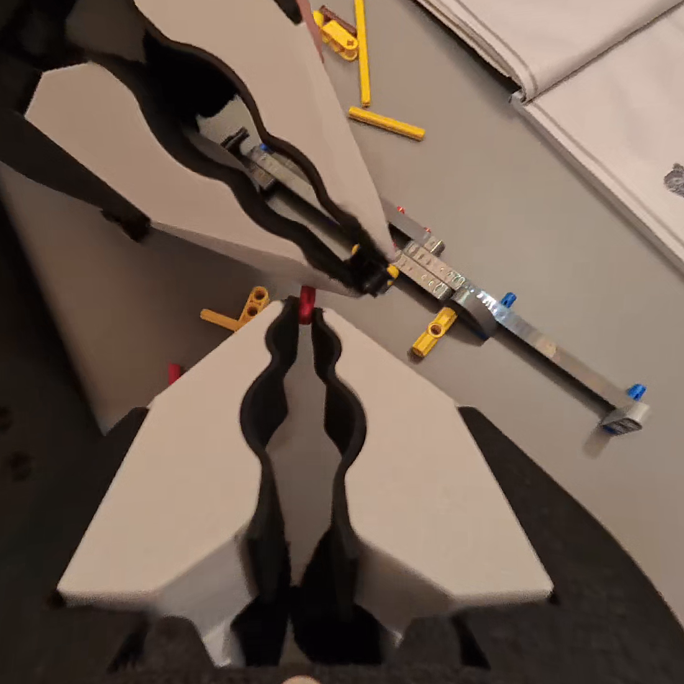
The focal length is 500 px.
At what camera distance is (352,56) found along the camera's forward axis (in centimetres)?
26.8

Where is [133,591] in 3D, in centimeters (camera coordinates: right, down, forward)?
(-2.7, 3.2, 6.1)

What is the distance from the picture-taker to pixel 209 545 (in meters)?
0.07

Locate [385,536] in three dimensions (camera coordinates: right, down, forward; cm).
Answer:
(0.6, 2.8, 7.1)

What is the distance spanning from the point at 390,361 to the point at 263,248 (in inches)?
2.06

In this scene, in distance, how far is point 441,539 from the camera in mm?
71

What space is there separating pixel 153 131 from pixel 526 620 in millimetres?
133

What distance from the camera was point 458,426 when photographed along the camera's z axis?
9.2cm

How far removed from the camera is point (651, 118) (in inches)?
10.22

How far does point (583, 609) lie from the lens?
0.06m

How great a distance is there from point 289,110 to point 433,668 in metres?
0.12

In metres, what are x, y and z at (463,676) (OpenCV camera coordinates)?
(0.012, 0.035, 0.051)

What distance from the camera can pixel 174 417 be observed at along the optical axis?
91 millimetres

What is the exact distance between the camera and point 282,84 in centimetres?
12.6

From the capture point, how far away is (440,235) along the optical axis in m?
0.24
